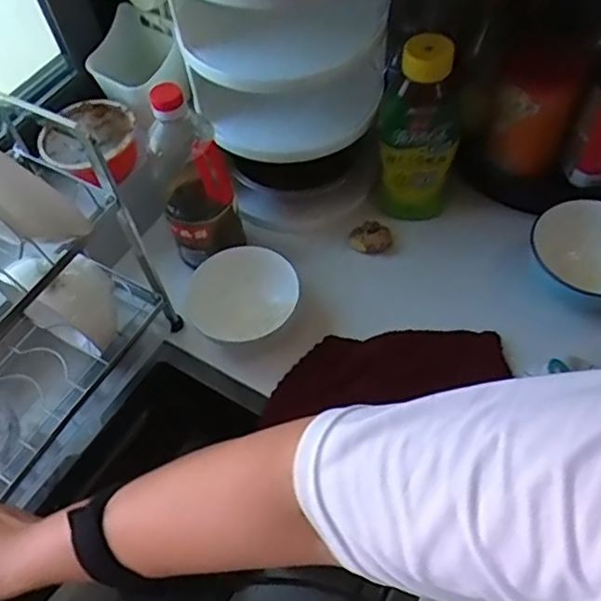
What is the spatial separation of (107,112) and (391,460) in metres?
0.62

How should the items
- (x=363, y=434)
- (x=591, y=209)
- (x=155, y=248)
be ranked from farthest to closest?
(x=155, y=248) > (x=591, y=209) > (x=363, y=434)

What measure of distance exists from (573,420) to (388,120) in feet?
1.65

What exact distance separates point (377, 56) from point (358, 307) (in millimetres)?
312

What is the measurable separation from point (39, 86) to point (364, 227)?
448 mm

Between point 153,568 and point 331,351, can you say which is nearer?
point 153,568

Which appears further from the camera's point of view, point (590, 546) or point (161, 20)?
point (161, 20)

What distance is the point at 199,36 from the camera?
25.52 inches

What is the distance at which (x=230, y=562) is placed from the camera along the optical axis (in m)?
0.36

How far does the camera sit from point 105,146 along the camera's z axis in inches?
29.11

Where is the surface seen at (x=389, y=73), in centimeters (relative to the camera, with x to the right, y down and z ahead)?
(10.4, -26.8, 70.8)

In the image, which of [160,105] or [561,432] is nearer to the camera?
[561,432]

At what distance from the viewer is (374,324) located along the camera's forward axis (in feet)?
2.66

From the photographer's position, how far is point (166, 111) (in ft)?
1.93

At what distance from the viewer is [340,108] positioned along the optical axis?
2.284ft

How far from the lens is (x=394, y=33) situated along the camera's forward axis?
65.3cm

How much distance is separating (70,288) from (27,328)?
0.12m

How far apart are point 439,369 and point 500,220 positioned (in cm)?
22.9

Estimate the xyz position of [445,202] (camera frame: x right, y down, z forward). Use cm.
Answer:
(18.5, -12.6, 77.1)

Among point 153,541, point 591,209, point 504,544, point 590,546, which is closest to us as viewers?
point 590,546

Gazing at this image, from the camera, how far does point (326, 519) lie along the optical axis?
12.26 inches

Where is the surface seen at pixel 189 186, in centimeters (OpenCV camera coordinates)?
(-12.5, -12.8, 67.8)

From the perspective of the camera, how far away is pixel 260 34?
641mm
